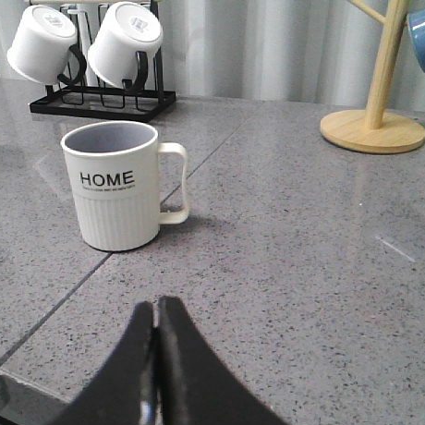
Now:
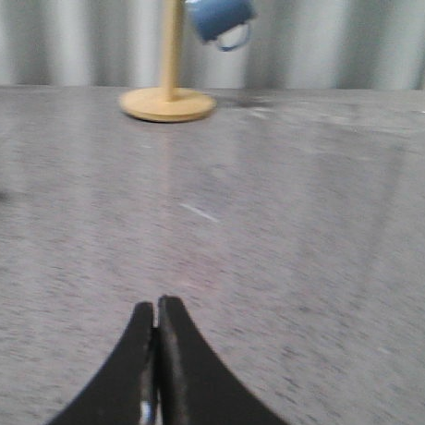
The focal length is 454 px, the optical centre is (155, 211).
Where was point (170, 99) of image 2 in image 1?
[376, 126]
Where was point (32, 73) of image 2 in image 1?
[228, 84]
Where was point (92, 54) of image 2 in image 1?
[291, 68]
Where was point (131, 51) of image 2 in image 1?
[332, 65]
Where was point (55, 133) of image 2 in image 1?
[252, 156]
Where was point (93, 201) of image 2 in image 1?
[294, 241]
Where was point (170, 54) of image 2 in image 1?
[382, 81]
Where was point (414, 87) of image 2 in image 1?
out of view
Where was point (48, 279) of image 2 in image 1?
[256, 320]
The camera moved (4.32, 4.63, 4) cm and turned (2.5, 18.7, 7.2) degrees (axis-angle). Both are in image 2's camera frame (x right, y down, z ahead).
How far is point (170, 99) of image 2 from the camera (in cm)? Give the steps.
In image 1: (376, 126)
Lens distortion: small
Corrected for the turn = (376, 126) rotated by (-2.5, -18.7, -7.2) degrees = (203, 138)
Disparity in y = 138 − 99 = 39 px
Pixels from centre = 138 − 211 = -73 px
Depth = (focal length × move down − pixels from centre × move ahead) ÷ disparity = (454 × 4.63 − (-73) × 4) ÷ 39 = (2102.02 − (-292)) ÷ 39 = 2394.02 ÷ 39 = 61.4 cm
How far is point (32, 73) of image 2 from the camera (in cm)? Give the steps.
In image 1: (228, 84)
Lens distortion: small
Corrected for the turn = (228, 84) rotated by (-2.5, -18.7, -7.2) degrees = (64, 106)
Disparity in y = 106 − 73 = 33 px
Pixels from centre = 106 − 211 = -105 px
Depth = (focal length × move down − pixels from centre × move ahead) ÷ disparity = (454 × 4.63 − (-105) × 4) ÷ 33 = (2102.02 − (-420)) ÷ 33 = 2522.02 ÷ 33 = 76.4 cm
